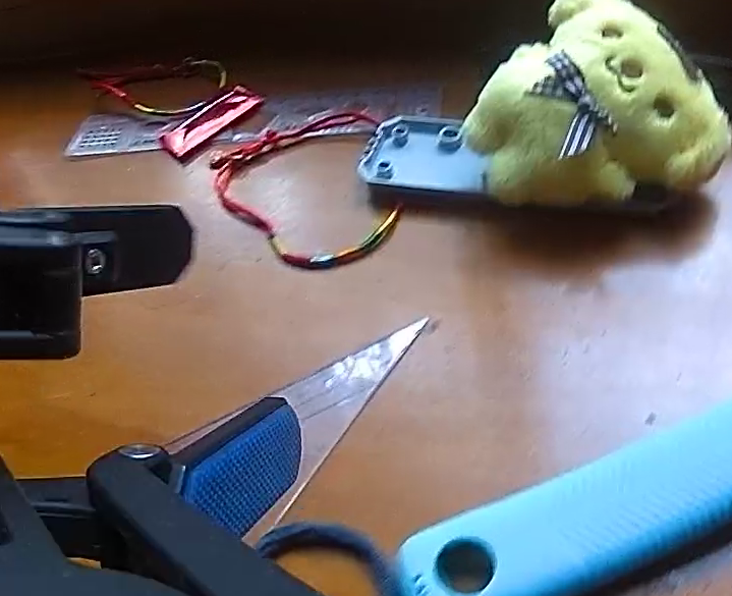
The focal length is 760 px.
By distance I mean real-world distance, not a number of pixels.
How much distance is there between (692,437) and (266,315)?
16.1 centimetres

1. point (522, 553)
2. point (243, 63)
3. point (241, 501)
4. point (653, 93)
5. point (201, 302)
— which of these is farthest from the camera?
point (243, 63)

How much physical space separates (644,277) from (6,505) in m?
0.236

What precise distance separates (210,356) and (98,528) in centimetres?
19.8

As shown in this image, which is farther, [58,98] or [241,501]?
[58,98]

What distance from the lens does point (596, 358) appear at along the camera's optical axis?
0.248 m

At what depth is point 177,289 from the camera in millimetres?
309

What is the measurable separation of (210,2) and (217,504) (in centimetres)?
37.1

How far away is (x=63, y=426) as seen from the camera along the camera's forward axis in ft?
0.906

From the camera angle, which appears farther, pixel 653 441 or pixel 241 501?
pixel 653 441

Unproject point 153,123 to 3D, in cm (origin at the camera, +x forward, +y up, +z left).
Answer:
(39.1, 8.9, 11.7)

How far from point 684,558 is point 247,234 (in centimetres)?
21.2

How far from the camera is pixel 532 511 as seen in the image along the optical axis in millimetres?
200

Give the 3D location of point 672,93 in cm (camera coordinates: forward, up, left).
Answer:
(26.1, 7.7, -11.3)

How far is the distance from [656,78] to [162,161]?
23.7 cm

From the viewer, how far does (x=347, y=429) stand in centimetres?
25.1

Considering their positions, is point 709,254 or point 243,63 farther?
point 243,63

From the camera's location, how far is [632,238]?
0.276 meters

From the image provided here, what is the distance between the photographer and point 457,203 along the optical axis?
307mm

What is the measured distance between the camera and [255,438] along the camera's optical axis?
11.5cm

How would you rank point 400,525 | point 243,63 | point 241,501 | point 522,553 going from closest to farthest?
point 241,501 < point 522,553 < point 400,525 < point 243,63

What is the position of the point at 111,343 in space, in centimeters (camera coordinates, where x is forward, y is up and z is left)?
(29.8, -2.0, 10.5)

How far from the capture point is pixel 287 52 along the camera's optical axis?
40.9 cm
